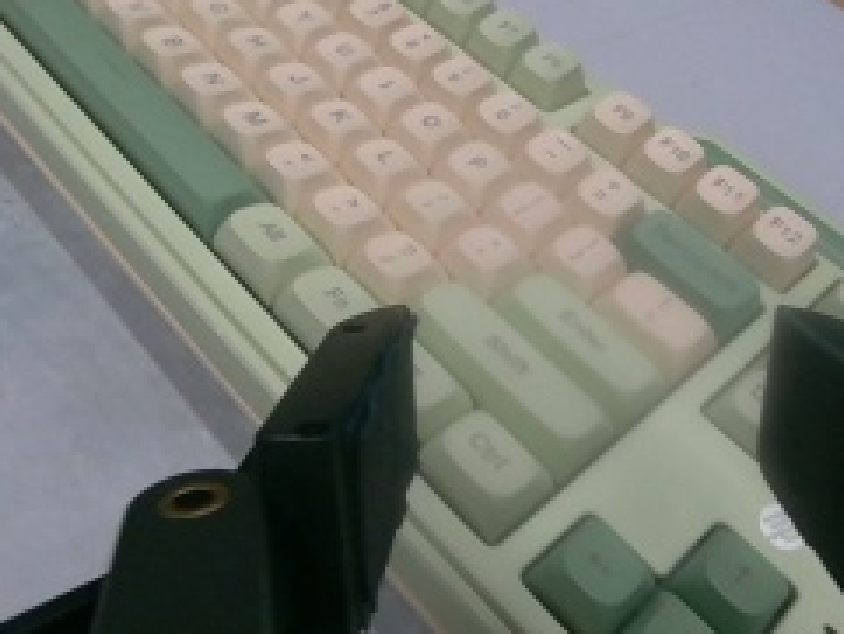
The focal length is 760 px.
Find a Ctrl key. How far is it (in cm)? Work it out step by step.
Pixel: (485, 474)
Edges: (442, 434), (524, 515)
Size in pixels = √((524 − 442)² + (515 − 434)²) = 115 px
Real size ≈ 2.2 cm
Depth = focal length × real size ÷ size in pixels = 760 × 2.2 ÷ 115 = 14.5 cm
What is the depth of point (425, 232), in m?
0.18
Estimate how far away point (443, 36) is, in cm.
23.6
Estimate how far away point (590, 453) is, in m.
0.15
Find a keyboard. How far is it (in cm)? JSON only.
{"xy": [306, 120], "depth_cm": 19.6}
